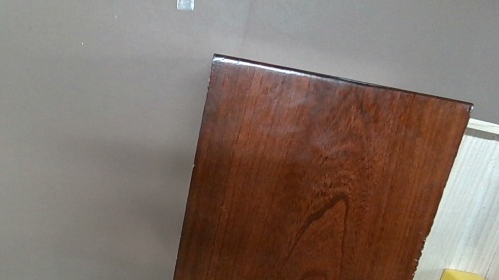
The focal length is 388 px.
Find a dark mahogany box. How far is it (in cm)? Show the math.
Position in the image: (316, 217)
Opposite edges: (186, 203), (421, 248)
Size in pixels = √((421 − 186)² + (248 − 203)²) = 239 px
Physical size ≈ 25.3 cm
Depth = focal length × physical size ÷ size in pixels = 388 × 25.3 ÷ 239 = 41.1 cm
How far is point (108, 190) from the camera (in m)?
0.626
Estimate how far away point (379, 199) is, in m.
0.395
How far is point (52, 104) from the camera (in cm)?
59.9
